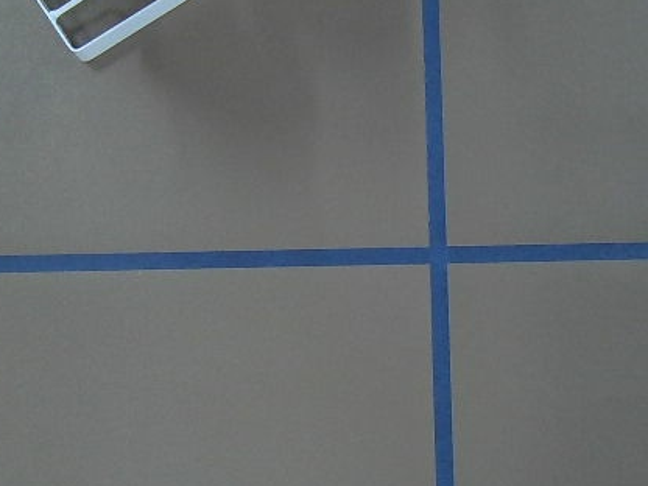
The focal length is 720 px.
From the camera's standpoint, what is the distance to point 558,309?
0.400m

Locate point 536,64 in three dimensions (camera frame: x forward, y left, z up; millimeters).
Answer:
(424, -124, 104)

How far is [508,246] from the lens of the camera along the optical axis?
0.408 meters

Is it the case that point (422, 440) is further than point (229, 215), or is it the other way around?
point (229, 215)

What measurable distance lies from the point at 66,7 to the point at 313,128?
161mm

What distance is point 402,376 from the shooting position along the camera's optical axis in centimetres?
40.1

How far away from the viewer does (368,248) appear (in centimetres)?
41.4

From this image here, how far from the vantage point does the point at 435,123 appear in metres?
0.423

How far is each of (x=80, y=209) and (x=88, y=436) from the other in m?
0.130

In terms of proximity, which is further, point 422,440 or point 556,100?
point 556,100

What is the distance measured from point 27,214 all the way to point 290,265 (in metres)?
0.155

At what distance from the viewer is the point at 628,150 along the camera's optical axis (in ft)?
1.350

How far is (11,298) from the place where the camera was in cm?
42.6

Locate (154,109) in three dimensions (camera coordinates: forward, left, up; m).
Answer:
(0.438, 0.098, 0.077)

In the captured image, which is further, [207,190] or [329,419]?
[207,190]

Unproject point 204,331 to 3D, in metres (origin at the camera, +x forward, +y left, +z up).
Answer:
(0.414, 0.067, -0.050)

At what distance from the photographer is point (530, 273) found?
404 mm

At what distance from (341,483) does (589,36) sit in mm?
295

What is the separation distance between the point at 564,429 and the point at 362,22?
0.262 meters

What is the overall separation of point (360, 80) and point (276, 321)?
14.9 centimetres

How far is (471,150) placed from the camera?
0.419 meters
